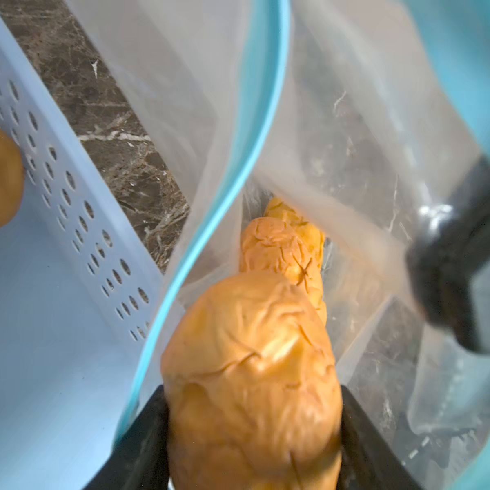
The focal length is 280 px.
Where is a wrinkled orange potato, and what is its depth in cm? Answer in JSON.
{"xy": [253, 373], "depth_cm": 6.8}
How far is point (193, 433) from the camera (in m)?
0.067
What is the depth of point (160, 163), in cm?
23.2
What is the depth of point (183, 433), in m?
0.068
